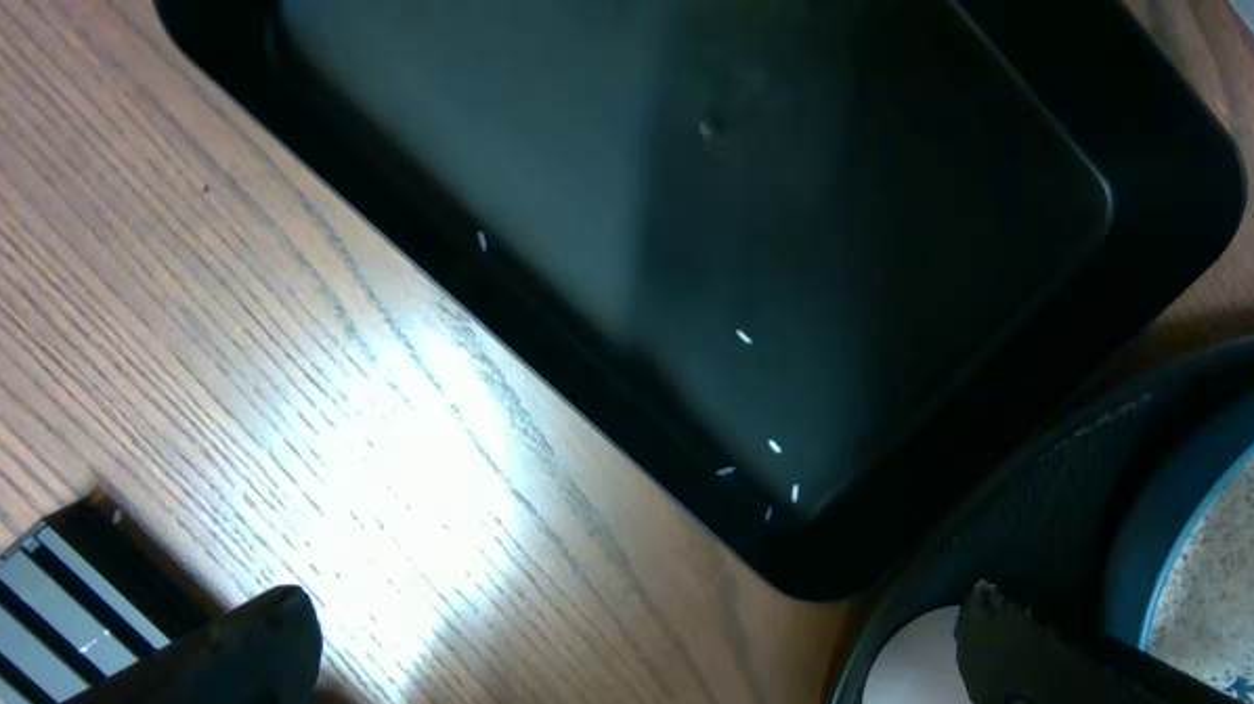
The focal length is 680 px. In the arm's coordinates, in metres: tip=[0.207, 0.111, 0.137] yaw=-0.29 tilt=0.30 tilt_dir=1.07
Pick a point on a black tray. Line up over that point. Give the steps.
Black tray: at (814, 221)
Going straight down, the gripper lands at: (613, 408)
Gap right in the image ≈ 0.068 m
Gap up in the image ≈ 0.064 m
Image right, in the arm's axes = (cos(yaw), sin(yaw)) = (cos(-0.29), sin(-0.29)) = (0.958, -0.286)
Image up, in the arm's axes = (-sin(yaw), cos(yaw)) = (0.286, 0.958)
Move = gap right * image right + gap up * image up = 0.068 * (0.958, -0.286) + 0.064 * (0.286, 0.958) = (0.083, 0.042) m
Target = tip + move = (0.207, 0.111) + (0.083, 0.042) = (0.290, 0.153) m
Length of the move = sqrt(0.083^2 + 0.042^2) = 0.093 m
Lined up to begin with (within 0.02 m)? 0.093 >= 0.02, so no
